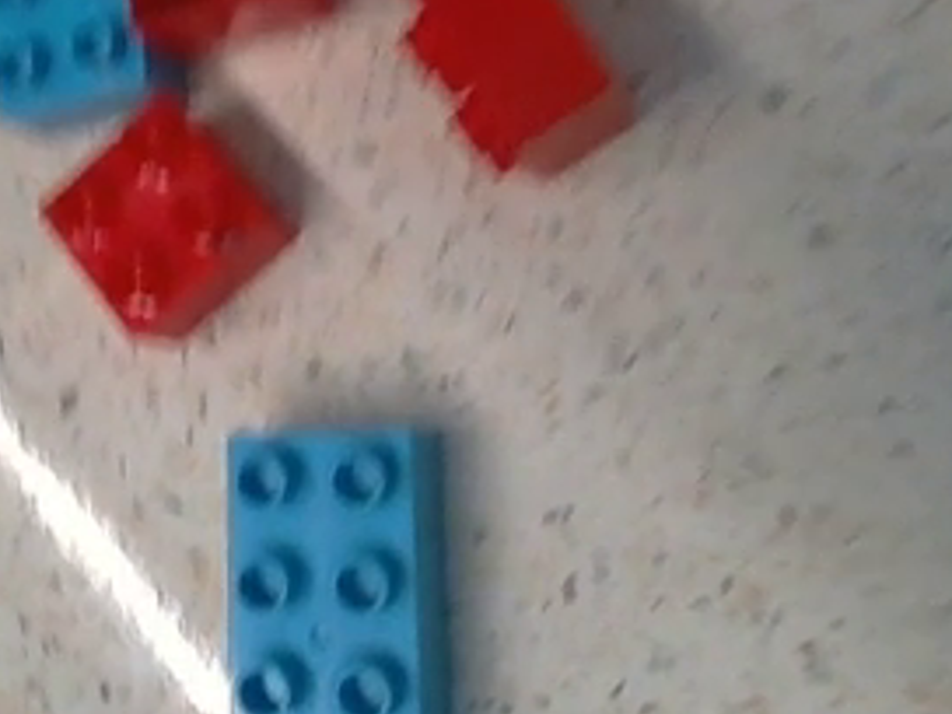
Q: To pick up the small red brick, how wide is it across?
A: Around 34 mm.
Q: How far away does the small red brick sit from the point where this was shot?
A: Around 234 mm.
